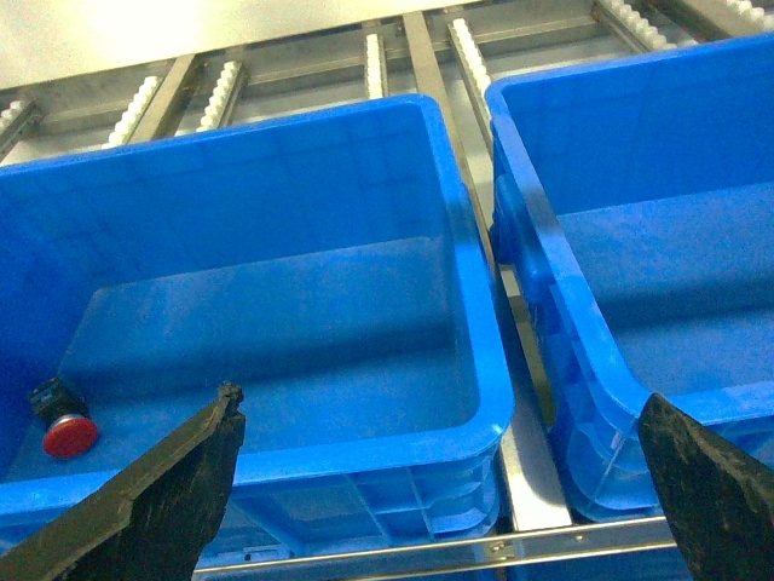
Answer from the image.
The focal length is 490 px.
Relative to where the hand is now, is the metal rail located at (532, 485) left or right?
right
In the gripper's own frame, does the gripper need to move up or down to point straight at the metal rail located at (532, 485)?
down
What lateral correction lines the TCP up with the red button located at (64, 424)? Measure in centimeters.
left by 29.9cm
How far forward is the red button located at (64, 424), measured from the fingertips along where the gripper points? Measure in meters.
approximately 0.225m
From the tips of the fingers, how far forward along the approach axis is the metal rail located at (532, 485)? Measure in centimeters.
approximately 15.6cm
